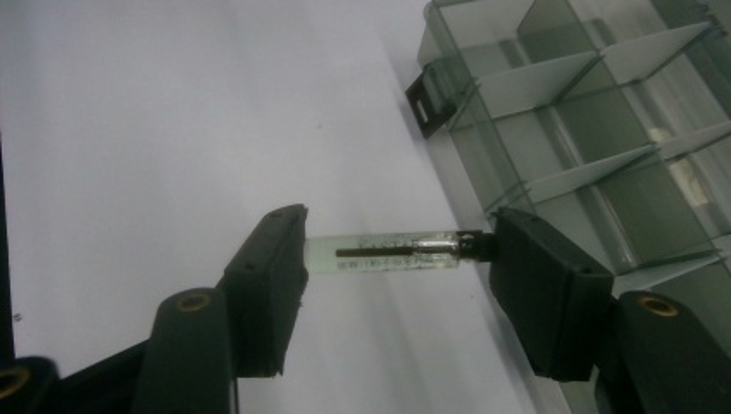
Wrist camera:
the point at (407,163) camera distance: 0.186 m
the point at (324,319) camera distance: 0.161 m
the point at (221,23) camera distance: 0.201 m
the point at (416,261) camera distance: 0.087 m
